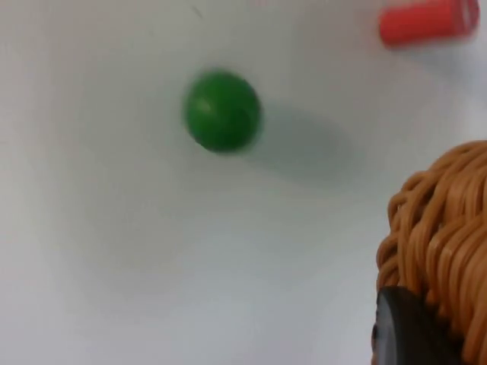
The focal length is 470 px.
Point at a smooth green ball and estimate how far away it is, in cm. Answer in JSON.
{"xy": [223, 111], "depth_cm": 25.1}
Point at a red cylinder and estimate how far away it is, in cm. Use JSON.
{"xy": [426, 21], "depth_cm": 31.1}
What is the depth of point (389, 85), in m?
0.355
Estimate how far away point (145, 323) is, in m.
0.284
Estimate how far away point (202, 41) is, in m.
0.275
